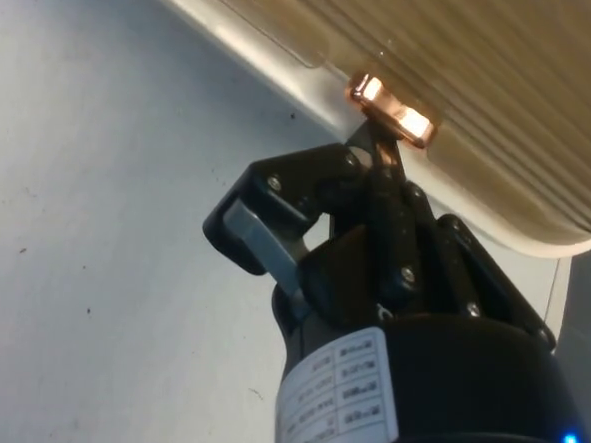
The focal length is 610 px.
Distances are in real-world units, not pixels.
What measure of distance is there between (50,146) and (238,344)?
19.0 centimetres

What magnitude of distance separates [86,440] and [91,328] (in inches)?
3.48

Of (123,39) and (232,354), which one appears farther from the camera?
(232,354)

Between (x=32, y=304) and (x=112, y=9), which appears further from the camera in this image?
(x=32, y=304)

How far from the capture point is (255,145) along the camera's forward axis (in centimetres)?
40.4

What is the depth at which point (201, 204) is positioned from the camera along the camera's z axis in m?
0.405

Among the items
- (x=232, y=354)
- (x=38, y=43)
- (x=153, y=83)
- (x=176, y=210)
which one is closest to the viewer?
(x=38, y=43)

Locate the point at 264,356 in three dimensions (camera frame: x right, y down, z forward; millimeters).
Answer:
(-24, 103, 460)

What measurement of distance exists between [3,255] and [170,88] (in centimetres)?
14.5

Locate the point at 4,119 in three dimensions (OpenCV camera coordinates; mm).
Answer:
(-166, -58, 350)

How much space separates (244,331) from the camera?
17.57 inches

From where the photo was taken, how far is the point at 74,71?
355mm

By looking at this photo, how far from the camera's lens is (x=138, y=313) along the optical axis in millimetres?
414

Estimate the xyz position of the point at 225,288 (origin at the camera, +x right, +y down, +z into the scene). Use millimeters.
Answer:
(-50, 48, 430)

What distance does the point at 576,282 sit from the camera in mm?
530

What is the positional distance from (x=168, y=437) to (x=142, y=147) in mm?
220

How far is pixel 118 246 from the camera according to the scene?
1.295 ft

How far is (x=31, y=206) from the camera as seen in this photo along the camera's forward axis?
1.212ft

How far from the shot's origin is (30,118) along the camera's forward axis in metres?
0.355

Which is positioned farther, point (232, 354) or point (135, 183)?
point (232, 354)

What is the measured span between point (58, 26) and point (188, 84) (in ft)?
0.257

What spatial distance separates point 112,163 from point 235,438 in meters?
0.237

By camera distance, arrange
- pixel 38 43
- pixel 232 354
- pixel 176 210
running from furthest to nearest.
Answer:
pixel 232 354
pixel 176 210
pixel 38 43
